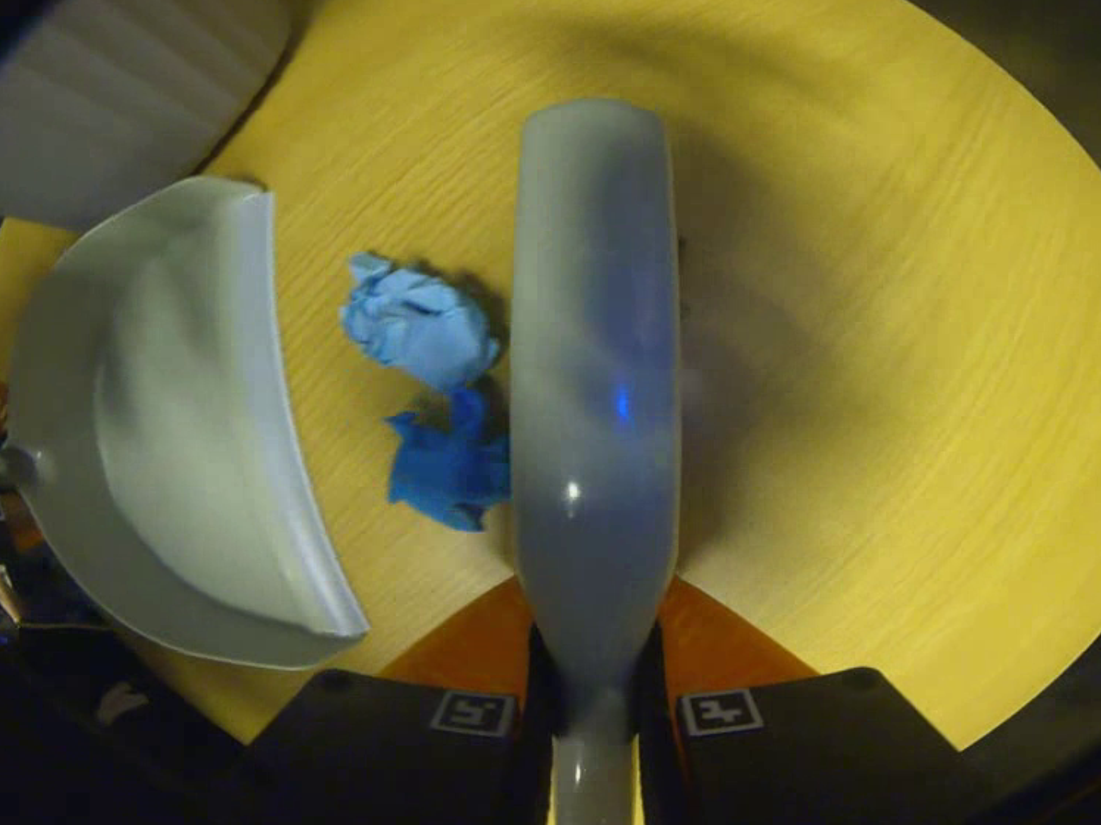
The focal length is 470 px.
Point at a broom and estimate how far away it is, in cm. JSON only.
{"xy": [592, 387], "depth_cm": 8.8}
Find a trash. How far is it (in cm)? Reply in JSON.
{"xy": [448, 466], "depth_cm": 11.9}
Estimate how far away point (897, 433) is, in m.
0.12
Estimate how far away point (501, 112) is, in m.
0.13
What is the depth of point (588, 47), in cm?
12.2
